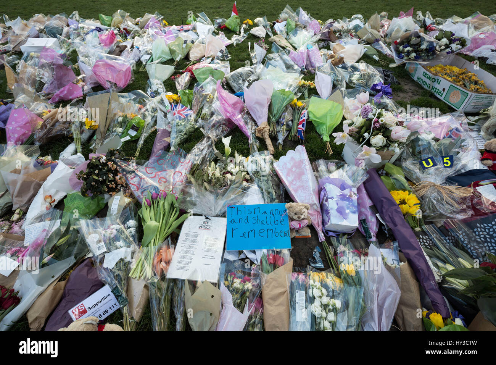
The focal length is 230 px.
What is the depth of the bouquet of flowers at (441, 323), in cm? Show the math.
Opposite edges: (422, 311), (467, 330)
True size: about 35.2 cm
Size in pixels = sqrt((467 - 422)^2 + (330 - 311)^2) = 49 px
Depth = focal length * true size / size in pixels = 230 * 35.2 / 49 = 165.2 cm
